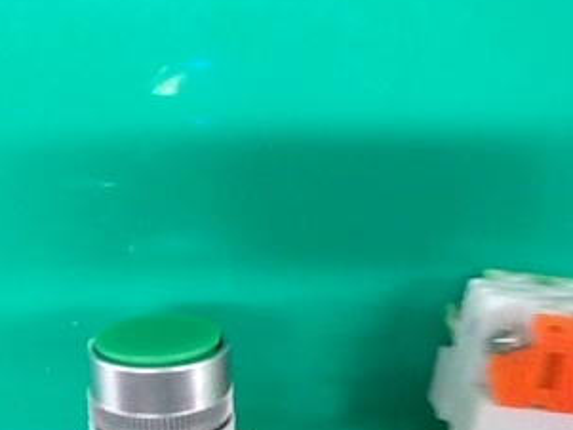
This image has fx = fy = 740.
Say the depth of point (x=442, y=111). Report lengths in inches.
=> Its depth is about 6.4 in.
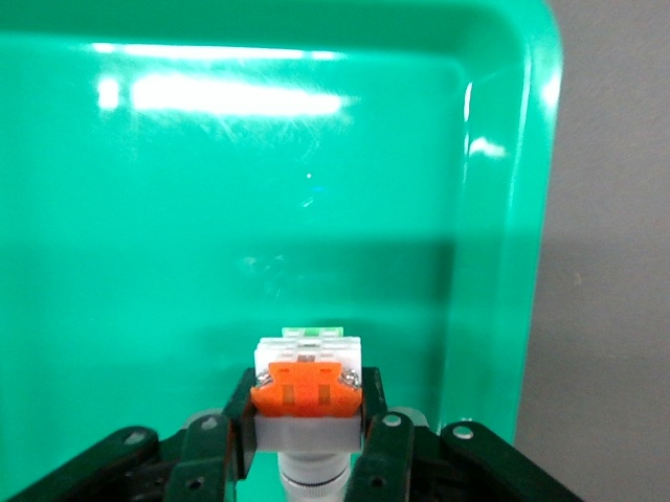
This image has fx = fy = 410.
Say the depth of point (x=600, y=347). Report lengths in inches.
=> Its depth is about 7.8 in.
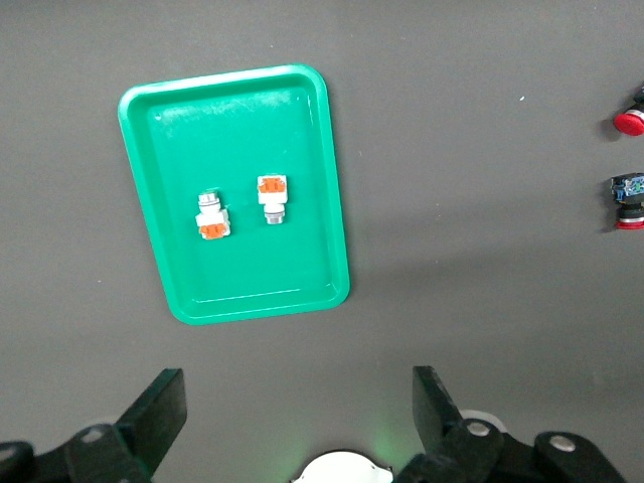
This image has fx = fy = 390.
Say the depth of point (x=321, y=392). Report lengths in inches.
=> Its depth is about 25.4 in.
